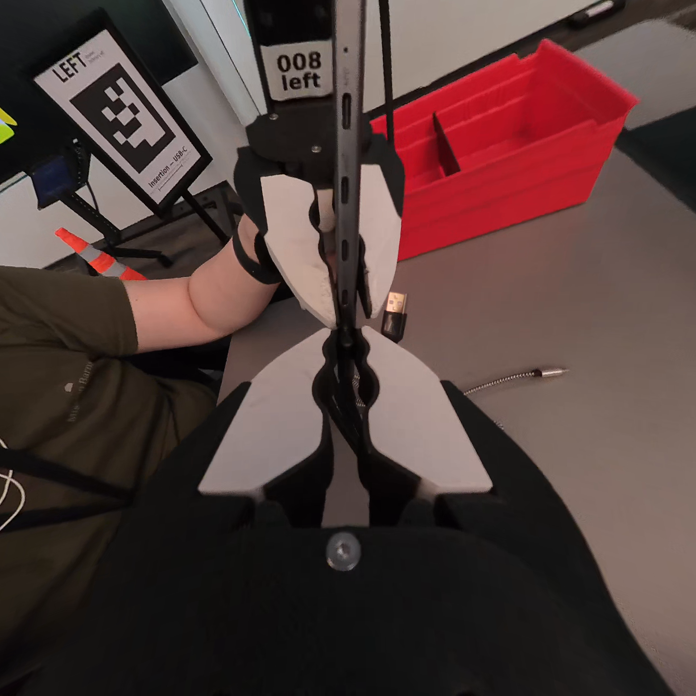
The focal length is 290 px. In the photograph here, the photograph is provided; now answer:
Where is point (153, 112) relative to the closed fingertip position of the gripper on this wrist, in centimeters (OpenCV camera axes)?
(-46.5, -55.7, 55.4)

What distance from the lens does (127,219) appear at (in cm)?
270.8

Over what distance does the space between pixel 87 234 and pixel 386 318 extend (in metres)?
4.014

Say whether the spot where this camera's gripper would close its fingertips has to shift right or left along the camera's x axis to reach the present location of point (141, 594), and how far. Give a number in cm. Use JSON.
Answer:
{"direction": "left", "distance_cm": 3.1}

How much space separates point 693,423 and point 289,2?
1.196 feet

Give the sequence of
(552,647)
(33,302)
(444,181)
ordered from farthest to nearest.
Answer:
1. (33,302)
2. (444,181)
3. (552,647)

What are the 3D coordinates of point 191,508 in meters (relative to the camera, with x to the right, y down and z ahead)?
(-0.032, 0.033, 0.060)

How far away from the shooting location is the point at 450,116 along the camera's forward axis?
429 millimetres

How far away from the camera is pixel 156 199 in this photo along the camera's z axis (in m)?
0.736

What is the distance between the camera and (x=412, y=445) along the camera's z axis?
7.3 cm

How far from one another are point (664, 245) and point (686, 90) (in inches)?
10.95

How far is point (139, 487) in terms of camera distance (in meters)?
0.366

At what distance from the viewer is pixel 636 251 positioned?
0.975 feet

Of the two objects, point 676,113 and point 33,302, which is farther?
point 676,113

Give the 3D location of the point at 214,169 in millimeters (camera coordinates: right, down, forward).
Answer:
(-1184, -1575, 2581)

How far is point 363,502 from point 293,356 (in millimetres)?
220

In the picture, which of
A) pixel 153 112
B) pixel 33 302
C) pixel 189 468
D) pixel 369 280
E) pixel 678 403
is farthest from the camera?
pixel 153 112

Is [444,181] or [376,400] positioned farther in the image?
[444,181]

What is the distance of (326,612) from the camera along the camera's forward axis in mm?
43

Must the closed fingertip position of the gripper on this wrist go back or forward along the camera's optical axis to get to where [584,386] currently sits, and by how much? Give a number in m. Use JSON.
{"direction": "forward", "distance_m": 0.109}

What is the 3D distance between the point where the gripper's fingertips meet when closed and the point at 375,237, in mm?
48

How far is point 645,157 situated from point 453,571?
0.526 m

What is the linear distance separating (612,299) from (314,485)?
1.138ft

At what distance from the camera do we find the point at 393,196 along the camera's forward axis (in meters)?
0.153

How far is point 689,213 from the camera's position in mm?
297

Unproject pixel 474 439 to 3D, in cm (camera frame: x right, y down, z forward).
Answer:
(3.3, 2.4, 7.5)

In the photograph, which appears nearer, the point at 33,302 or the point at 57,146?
the point at 33,302
